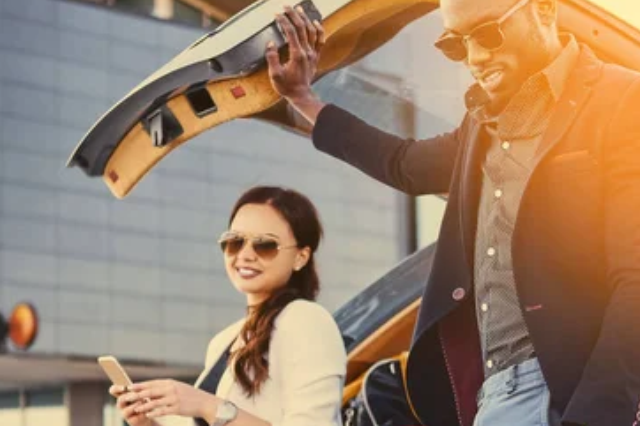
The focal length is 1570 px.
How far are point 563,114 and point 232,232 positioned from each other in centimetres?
125

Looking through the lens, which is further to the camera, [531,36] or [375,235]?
[375,235]

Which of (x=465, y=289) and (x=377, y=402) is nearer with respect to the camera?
(x=465, y=289)

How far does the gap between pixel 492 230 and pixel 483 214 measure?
0.19 feet

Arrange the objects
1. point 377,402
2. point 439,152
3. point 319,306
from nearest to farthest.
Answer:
point 439,152
point 319,306
point 377,402

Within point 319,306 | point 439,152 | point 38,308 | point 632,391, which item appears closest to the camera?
point 632,391

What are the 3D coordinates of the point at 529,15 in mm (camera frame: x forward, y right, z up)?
(2538, 339, 320)

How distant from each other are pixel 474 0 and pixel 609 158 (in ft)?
1.09

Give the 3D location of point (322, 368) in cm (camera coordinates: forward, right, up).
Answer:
(345, 1, -34)

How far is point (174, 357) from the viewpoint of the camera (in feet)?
149

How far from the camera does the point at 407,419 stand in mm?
4345

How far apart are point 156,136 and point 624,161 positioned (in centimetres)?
133

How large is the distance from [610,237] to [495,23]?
1.28 feet

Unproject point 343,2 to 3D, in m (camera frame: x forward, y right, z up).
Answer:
(3.38, 0.05, 0.45)

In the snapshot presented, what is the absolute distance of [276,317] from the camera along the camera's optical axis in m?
3.53

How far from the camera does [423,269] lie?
4.71 m

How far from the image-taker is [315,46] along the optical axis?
3345 millimetres

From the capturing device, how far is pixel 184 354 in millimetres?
45804

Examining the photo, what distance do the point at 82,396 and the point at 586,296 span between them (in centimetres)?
4363

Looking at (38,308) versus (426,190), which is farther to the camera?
(38,308)

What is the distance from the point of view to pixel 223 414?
10.8 feet

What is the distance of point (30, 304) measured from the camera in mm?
43233

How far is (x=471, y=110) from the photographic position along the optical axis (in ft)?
8.91
